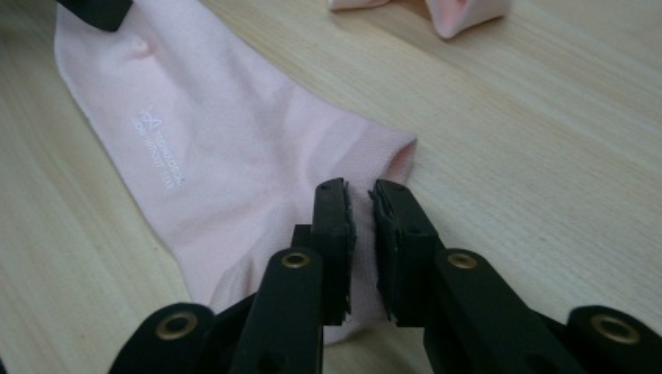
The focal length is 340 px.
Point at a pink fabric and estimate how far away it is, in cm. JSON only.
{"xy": [224, 141], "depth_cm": 10.6}
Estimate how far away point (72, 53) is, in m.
0.16
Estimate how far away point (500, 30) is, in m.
0.14
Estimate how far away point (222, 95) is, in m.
0.11
